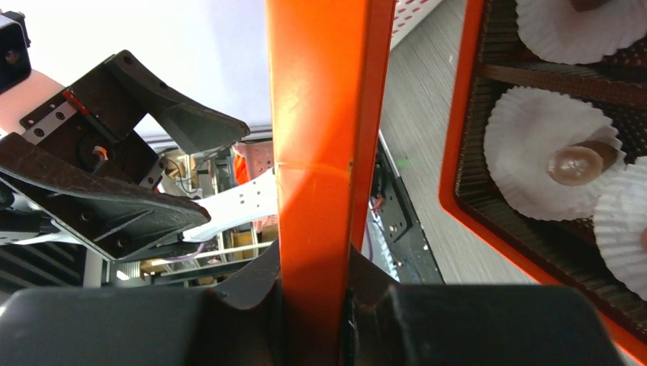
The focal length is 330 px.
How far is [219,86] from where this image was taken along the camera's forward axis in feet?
2.223

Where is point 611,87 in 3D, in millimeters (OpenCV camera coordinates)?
(134, -46, 149)

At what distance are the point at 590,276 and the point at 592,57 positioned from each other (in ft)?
0.401

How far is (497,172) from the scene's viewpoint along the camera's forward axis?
260mm

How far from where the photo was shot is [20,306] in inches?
1.31

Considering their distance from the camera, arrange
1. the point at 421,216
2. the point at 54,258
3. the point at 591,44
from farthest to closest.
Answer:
1. the point at 54,258
2. the point at 421,216
3. the point at 591,44

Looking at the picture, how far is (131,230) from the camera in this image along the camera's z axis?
23.2 centimetres

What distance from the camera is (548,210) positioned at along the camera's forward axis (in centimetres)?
22.1

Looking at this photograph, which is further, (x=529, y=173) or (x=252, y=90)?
(x=252, y=90)

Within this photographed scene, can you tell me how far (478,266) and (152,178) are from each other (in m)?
0.316

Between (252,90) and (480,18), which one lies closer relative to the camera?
(480,18)

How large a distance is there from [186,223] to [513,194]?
24.0 cm

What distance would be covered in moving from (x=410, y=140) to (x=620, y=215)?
25.1 centimetres

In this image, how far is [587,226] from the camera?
203mm

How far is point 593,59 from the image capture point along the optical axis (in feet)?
0.594

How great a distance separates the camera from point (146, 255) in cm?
52.0

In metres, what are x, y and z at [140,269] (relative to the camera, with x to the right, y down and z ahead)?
(-1.973, 0.906, 3.603)
